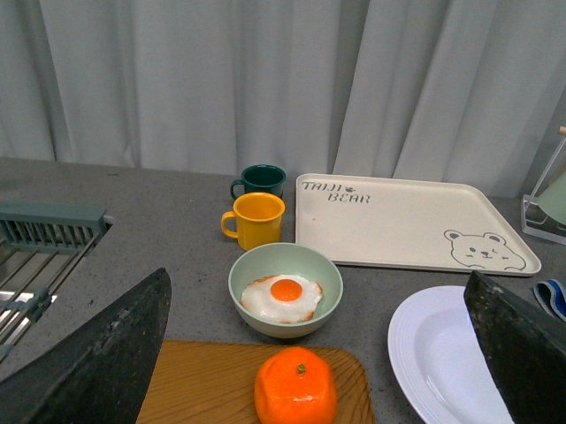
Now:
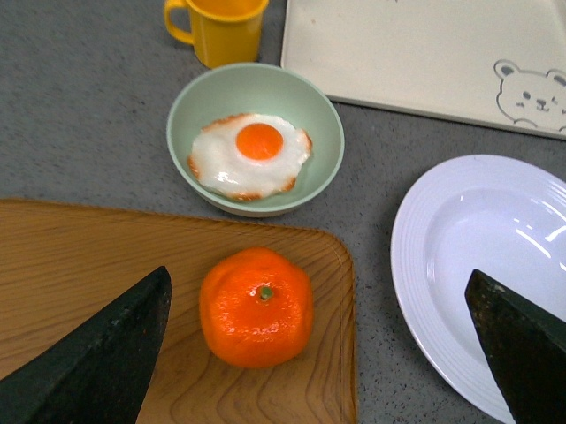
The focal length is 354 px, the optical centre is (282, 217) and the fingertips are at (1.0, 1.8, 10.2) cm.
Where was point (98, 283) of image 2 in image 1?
[179, 390]
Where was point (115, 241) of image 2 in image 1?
[190, 361]
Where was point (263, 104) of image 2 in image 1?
[286, 268]
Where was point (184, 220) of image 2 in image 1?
[237, 345]
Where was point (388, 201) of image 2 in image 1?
[385, 327]
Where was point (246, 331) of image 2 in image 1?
[289, 398]
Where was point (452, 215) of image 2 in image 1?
[431, 330]
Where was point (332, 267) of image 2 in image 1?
[348, 372]
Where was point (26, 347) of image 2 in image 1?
out of view
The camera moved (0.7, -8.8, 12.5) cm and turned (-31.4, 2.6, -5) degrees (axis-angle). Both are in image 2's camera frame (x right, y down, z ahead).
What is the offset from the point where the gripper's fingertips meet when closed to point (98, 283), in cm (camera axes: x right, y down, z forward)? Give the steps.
Match in image 1: (179, 390)
Lens distortion: small
Without the rotation = (179, 390) rotated by (31.4, -2.6, 5) degrees = (166, 176)
Disparity in y = 176 - 283 = -107 px
Pixels from centre = 176 - 217 = -41 px
Depth = (focal length * move down - pixels from centre * move ahead) / disparity = (354 * (-8.8) - (-41) * 12.5) / (-107) = (-3115.2 - (-512.5)) / (-107) = -2602.7 / (-107) = 24.3 cm
Right of the camera = (x - centre x) * depth / focal length = (98 - 282) * 24.3 / 354 = -12.6 cm
Down from the camera = (y - centre y) * depth / focal length = (283 - 217) * 24.3 / 354 = 4.5 cm
Offset = (right, down, depth) - fingertips = (-12.6, 4.5, 24.3) - (1.0, 1.8, 10.2) = (-13.6, 2.7, 14.1) cm
Would the fingertips close on that exact spot? no
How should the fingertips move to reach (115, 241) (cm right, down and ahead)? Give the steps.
Match in image 1: (190, 361)
Lens distortion: small
Without the rotation = (190, 361) rotated by (31.4, -2.6, 5) degrees = (175, 151)
Disparity in y = 151 - 241 = -90 px
Pixels from centre = 151 - 217 = -66 px
Depth = (focal length * move down - pixels from centre * move ahead) / disparity = (354 * (-8.8) - (-66) * 12.5) / (-90) = (-3115.2 - (-825)) / (-90) = -2290.2 / (-90) = 25.4 cm
Right of the camera = (x - centre x) * depth / focal length = (115 - 282) * 25.4 / 354 = -12.0 cm
Down from the camera = (y - centre y) * depth / focal length = (241 - 217) * 25.4 / 354 = 1.7 cm
Offset = (right, down, depth) - fingertips = (-12.0, 1.7, 25.4) - (1.0, 1.8, 10.2) = (-13.0, -0.1, 15.2) cm
Would the fingertips close on that exact spot? no
